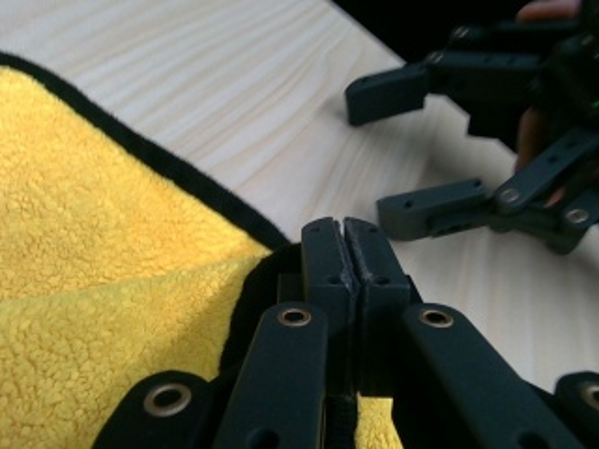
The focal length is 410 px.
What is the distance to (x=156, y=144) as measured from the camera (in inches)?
5.30

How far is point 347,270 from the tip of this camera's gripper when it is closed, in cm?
3.0

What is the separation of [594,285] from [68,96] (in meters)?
0.294

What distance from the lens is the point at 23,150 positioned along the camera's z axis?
0.112 metres

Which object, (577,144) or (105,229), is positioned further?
(577,144)

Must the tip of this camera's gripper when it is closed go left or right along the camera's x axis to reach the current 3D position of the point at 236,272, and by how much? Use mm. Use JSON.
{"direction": "left", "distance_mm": 27}

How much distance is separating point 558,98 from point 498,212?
6.7 cm

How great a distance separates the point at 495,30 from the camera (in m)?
0.193

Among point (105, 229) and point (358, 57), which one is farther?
point (358, 57)

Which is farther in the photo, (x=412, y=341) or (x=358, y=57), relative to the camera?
(x=358, y=57)

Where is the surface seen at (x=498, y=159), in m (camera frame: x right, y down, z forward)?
(0.140, -0.045, 0.283)

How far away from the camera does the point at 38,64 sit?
5.10 inches

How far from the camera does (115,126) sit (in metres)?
0.132

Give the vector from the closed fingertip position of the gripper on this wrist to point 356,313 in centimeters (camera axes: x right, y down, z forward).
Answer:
(0.0, 1.0, -3.5)

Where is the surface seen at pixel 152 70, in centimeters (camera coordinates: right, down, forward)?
(-5.9, -6.2, 16.3)

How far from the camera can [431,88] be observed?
20.0 centimetres

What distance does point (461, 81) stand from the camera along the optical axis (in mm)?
191

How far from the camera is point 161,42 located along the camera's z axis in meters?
0.176

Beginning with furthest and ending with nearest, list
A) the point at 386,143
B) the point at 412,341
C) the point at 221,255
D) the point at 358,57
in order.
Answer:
the point at 358,57 > the point at 386,143 > the point at 221,255 > the point at 412,341

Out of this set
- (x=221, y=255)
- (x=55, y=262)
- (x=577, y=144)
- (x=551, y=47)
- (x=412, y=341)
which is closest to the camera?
(x=412, y=341)

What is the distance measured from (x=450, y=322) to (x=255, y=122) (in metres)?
0.132

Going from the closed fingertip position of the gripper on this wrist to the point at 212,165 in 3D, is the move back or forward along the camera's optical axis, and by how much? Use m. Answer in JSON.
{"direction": "forward", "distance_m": 0.037}

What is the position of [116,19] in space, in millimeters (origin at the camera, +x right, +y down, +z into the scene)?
(-76, -86, 169)

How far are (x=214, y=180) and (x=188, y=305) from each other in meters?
0.057

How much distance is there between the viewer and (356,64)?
25.7 cm

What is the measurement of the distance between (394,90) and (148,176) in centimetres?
12.7

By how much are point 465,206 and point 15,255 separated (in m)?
0.142
